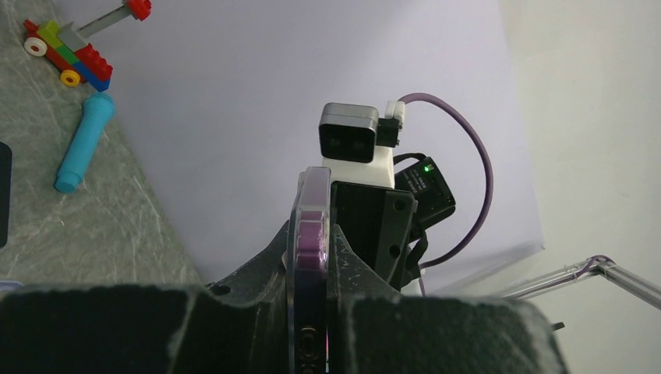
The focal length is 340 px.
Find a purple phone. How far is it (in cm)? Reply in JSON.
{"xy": [309, 235], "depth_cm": 9.4}
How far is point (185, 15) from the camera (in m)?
0.694
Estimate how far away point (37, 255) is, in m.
0.435
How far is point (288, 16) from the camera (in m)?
0.700
